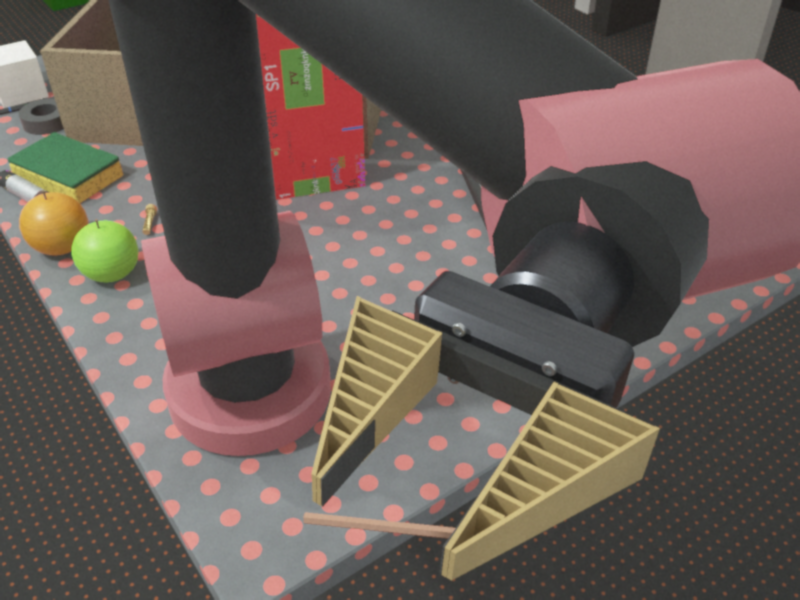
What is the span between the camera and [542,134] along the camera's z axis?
33.7 cm

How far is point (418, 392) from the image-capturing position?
28.5cm

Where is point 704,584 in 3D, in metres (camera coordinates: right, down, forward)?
(0.580, 0.542, 1.577)

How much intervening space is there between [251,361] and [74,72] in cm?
53.1

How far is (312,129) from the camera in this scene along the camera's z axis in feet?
2.93

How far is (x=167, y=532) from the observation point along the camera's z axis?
166.5cm

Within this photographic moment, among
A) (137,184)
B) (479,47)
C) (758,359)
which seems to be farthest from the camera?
(758,359)

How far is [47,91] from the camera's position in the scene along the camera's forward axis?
1137 mm

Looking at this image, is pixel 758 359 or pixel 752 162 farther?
pixel 758 359

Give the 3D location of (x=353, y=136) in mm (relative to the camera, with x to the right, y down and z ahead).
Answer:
(-51, -180, 912)

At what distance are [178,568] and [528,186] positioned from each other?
1476 mm

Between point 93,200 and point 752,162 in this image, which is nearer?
point 752,162

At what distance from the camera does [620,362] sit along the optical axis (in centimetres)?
27.2

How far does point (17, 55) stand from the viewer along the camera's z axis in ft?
3.57

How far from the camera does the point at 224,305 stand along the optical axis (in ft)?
1.93

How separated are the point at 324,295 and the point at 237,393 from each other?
185mm

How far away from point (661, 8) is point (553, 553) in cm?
210.4

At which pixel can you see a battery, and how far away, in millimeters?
(19, 186), 927 millimeters
